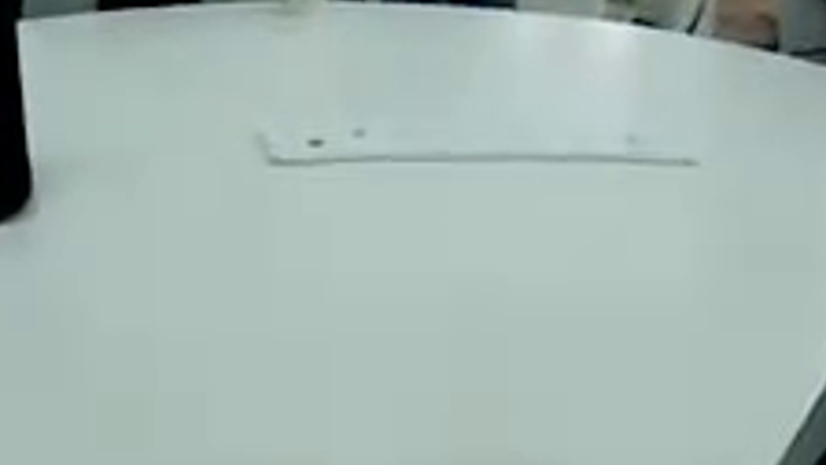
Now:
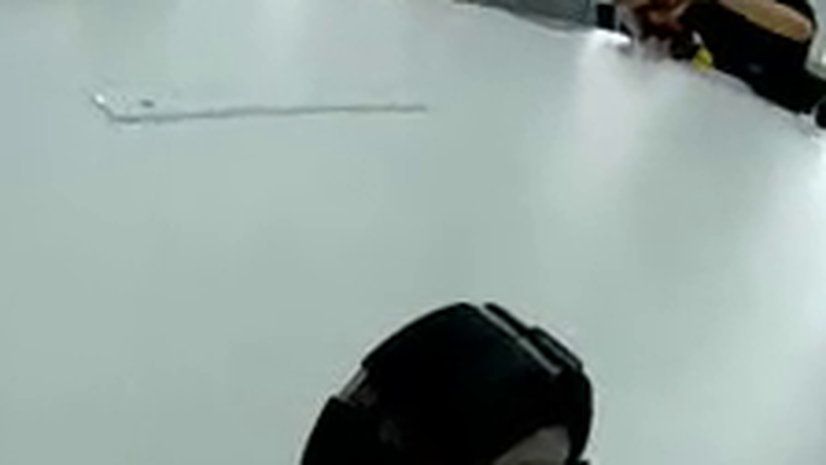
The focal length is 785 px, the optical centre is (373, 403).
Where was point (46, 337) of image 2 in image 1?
[22, 442]
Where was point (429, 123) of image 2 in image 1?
[686, 178]
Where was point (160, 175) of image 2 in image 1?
[292, 230]
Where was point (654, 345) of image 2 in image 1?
out of view
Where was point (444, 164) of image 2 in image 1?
[690, 230]
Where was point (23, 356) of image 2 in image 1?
out of view
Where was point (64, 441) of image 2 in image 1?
out of view
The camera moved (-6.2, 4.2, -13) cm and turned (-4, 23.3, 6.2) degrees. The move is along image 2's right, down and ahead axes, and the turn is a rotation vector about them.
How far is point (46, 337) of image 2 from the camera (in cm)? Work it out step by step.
Match in image 1: (22, 442)
Lens distortion: too large to triangulate
Estimated depth ≈ 30.3 cm
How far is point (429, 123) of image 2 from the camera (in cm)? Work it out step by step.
Match in image 1: (686, 178)
Lens distortion: too large to triangulate
Estimated depth ≈ 64.2 cm
